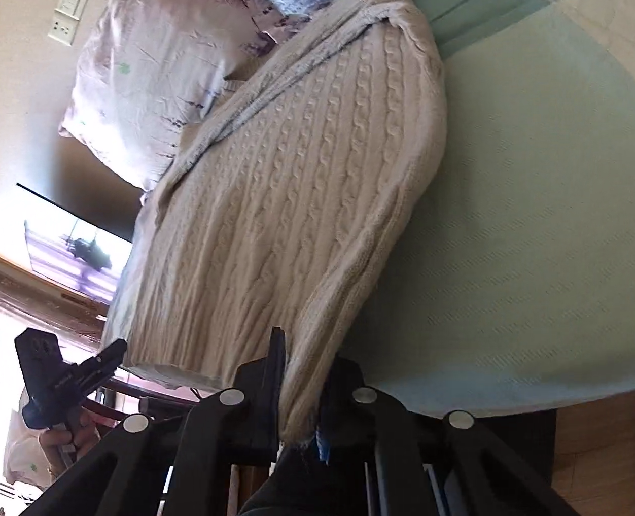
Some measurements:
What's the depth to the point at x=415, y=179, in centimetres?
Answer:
Its depth is about 10.4 centimetres.
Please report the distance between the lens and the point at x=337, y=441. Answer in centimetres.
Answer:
Looks like 6.4 centimetres.
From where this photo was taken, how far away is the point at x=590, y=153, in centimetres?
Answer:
The point at x=590, y=153 sits about 10.0 centimetres away.
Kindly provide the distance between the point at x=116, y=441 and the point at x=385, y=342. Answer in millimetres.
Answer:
About 112 millimetres, straight-line.
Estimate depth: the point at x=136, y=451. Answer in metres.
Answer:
The camera is 0.055 metres from the point at x=136, y=451.
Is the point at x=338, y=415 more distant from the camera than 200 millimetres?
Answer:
No
